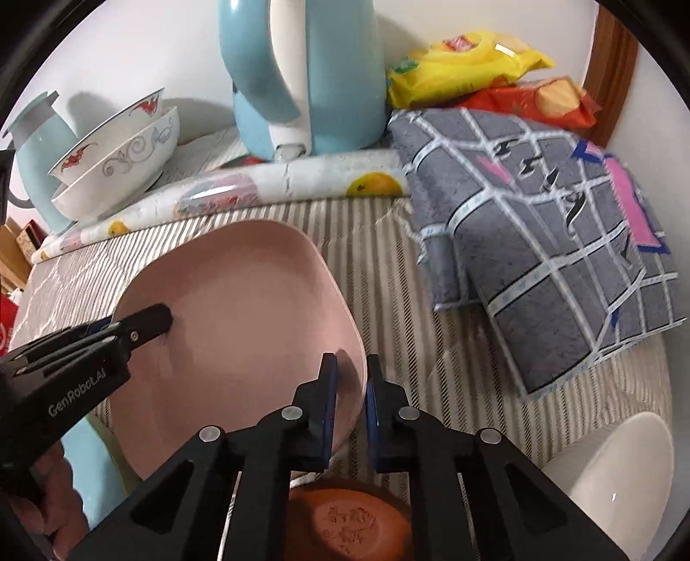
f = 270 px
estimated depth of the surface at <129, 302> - 0.126 m.
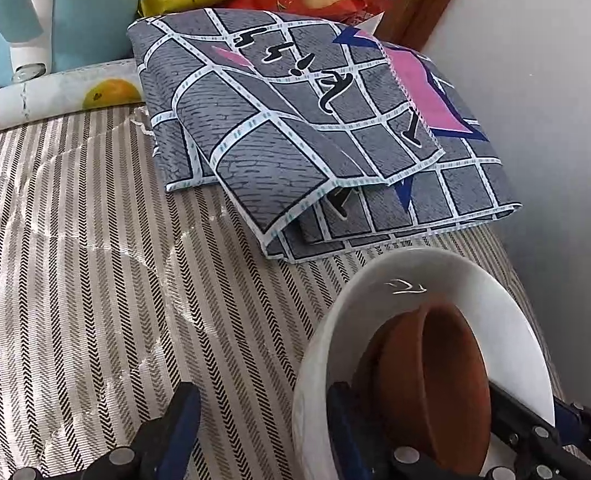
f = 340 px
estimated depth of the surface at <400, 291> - 0.129 m.
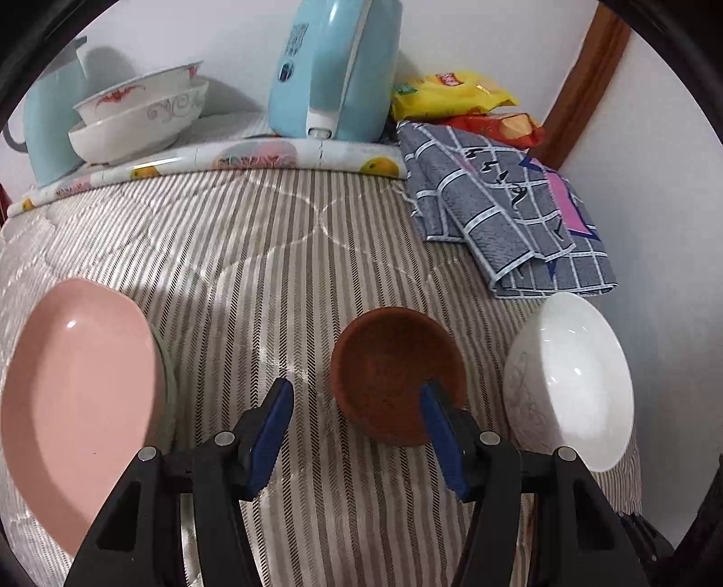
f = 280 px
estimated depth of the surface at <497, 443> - 0.071 m.
